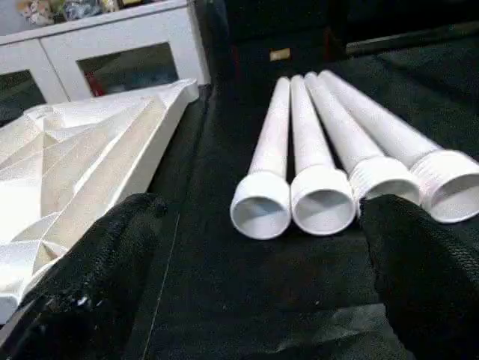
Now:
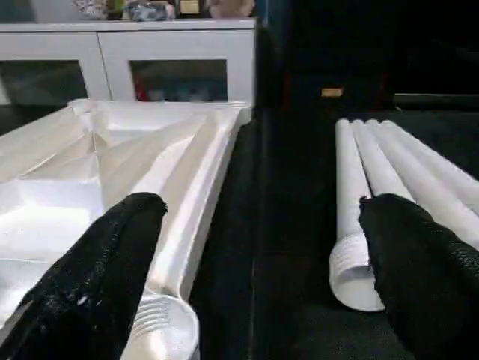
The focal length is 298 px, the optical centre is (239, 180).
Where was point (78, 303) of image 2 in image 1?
on the gripper
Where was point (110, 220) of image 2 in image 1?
on the gripper
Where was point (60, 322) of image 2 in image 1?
on the gripper
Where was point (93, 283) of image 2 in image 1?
on the gripper
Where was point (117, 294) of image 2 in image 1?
on the gripper
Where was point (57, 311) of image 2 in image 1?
on the gripper
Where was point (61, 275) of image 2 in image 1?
on the gripper
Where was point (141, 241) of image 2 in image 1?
on the gripper
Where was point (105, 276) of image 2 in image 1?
on the gripper
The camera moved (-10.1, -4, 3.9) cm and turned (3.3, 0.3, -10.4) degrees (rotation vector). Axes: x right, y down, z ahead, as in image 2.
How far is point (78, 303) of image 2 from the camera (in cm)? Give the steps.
Same point in image 1: it moves with the camera, so can't triangulate
Depth by eye ≈ 6.0 cm
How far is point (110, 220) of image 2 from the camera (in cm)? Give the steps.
Same point in image 1: it moves with the camera, so can't triangulate
Depth by eye ≈ 7.9 cm
